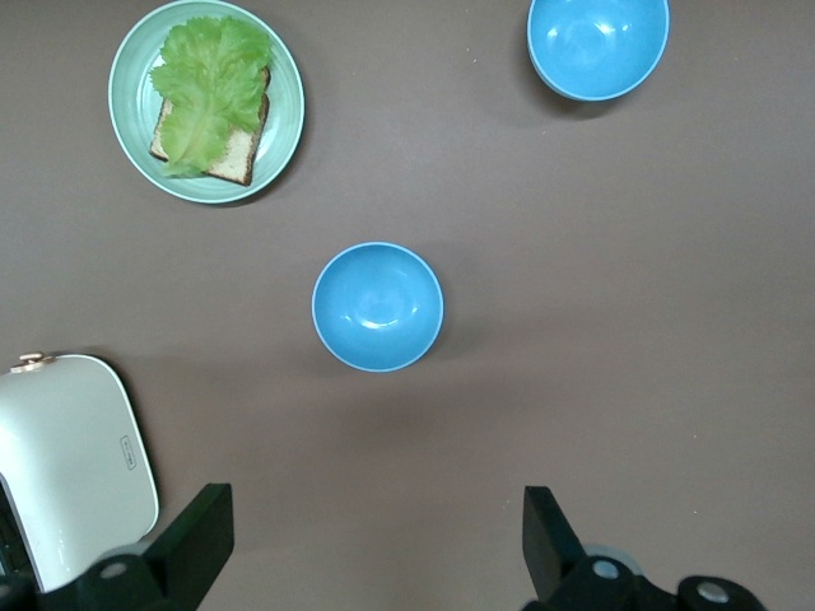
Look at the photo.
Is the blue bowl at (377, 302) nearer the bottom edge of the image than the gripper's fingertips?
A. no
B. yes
A
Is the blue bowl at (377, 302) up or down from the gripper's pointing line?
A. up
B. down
A
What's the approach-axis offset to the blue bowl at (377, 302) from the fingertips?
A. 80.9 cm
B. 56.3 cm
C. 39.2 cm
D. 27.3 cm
C
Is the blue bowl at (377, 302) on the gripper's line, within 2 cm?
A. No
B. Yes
A
